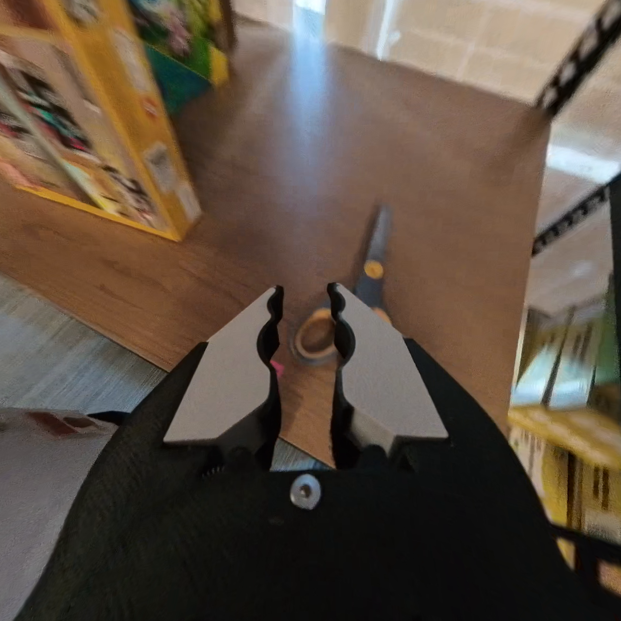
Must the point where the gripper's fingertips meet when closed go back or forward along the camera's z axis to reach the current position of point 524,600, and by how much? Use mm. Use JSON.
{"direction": "back", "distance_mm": 115}

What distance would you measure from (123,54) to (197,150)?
0.587 feet

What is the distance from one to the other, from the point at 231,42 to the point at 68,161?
1.112ft

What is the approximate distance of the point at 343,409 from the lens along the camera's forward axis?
71 mm

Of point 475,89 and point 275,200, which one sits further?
point 475,89

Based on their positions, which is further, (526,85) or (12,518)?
(526,85)

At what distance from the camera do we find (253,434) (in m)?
0.07

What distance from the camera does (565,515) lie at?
49.1 centimetres

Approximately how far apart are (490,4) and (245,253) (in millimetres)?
502

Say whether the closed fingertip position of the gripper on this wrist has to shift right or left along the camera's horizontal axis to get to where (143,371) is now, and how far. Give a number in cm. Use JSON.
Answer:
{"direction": "left", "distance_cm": 86.0}

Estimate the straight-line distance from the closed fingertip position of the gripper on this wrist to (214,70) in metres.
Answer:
0.43

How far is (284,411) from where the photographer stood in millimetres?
192

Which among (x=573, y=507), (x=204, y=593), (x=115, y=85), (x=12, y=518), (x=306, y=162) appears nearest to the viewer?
(x=204, y=593)

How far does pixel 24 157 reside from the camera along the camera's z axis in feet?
0.73

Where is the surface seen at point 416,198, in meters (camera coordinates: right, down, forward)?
(0.123, -0.131, 0.304)

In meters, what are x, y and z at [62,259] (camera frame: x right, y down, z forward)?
(-0.229, -0.047, 0.241)

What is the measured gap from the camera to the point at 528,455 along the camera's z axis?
0.53 metres

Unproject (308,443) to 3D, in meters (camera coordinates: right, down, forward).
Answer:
(-0.001, 0.094, 0.184)

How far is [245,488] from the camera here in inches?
1.99

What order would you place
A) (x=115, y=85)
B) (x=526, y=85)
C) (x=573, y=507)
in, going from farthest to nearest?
(x=573, y=507), (x=526, y=85), (x=115, y=85)

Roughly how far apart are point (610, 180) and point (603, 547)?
58.8cm

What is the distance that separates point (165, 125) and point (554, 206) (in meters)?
0.68

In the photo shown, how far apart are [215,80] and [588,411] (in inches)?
28.69

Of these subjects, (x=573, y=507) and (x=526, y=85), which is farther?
(x=573, y=507)

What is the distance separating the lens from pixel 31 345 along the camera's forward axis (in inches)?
53.80

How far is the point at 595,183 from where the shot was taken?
45.6cm

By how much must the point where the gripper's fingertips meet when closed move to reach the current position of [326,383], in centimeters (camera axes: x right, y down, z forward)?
(1.4, 7.0, 4.9)
